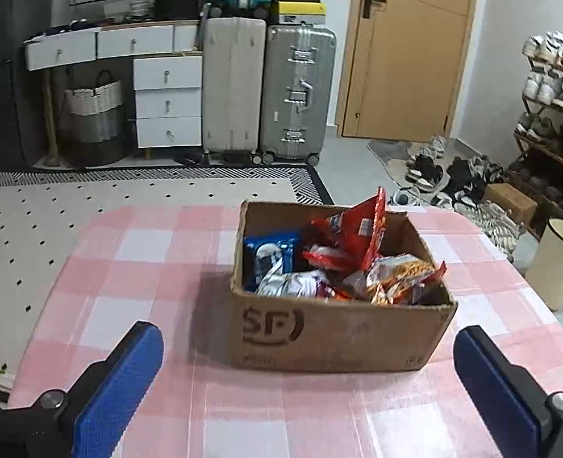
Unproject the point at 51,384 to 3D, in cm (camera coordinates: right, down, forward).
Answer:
(-28.2, 18.7, 32.4)

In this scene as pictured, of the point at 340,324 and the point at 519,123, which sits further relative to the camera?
the point at 519,123

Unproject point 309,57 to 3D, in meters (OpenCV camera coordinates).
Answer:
(0.164, -1.101, 2.063)

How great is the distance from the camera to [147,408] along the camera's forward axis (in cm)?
32.5

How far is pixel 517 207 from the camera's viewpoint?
5.509ft

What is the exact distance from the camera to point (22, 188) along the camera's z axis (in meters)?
1.84

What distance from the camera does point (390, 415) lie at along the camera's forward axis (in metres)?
0.34

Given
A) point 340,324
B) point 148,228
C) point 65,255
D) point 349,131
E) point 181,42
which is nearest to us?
point 340,324

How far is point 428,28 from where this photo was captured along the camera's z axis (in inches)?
95.96

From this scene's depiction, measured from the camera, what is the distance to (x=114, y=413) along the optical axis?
0.07 m

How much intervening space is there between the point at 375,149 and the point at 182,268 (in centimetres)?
248.7

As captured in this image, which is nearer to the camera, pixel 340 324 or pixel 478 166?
pixel 340 324

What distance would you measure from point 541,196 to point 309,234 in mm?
1961

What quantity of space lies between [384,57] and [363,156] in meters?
0.89

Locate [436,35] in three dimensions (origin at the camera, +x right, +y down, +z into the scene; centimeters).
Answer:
(130.6, -167.2, 246.6)

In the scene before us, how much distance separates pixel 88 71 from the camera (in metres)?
1.98

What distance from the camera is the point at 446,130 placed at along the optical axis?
9.513ft

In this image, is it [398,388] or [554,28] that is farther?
[554,28]

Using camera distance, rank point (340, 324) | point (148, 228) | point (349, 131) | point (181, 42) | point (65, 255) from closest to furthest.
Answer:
point (340, 324)
point (148, 228)
point (65, 255)
point (181, 42)
point (349, 131)

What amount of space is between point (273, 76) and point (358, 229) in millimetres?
1949

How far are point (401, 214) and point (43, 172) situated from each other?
2.46 metres

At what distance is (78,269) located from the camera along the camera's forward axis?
1.660 feet

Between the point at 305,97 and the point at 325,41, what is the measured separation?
1.305ft
